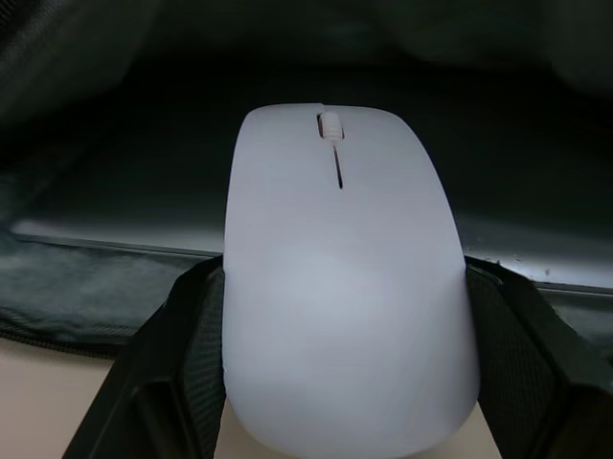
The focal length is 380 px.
Report the depth value at the mouse at 345,277. Report lengths in cm. Leave out the unit.
7.9
Q: distance between the point at 498,316 and the mouse at 345,277? Report lengths in cm. Leave out the unit.
3.0
Range to the point at 377,229? Report lengths in cm. Leave out the unit.
8.7
